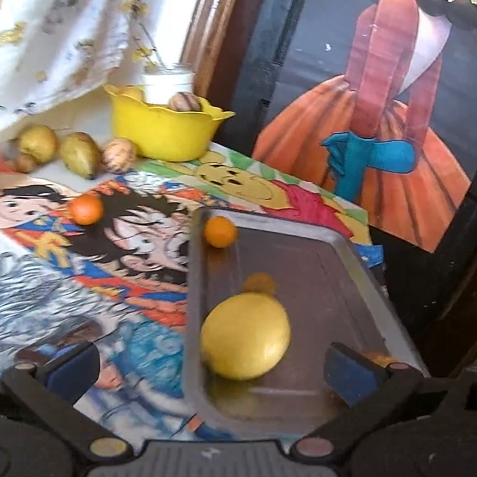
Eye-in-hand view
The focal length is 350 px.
Would the centre of the photo get closer to the glossy cartoon poster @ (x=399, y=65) if the glossy cartoon poster were nudged slightly rightward?
A: yes B: no
B

To approach the glossy cartoon poster from the side facing the big smooth yellow fruit @ (x=246, y=332), do I come in from the left or right, in the camera view?
A: left B: right
A

Would a person facing the camera need to reach to their right to get the scalloped yellow plastic bowl @ (x=162, y=133)?
A: yes B: no
A

Which would a tape measure from the camera show a smaller reading for, the glossy cartoon poster or the big smooth yellow fruit @ (x=246, y=332)?
A: the glossy cartoon poster B: the big smooth yellow fruit
B

Would the scalloped yellow plastic bowl @ (x=162, y=133) sit on the right once the photo is rotated through 180 degrees?
A: no B: yes
B

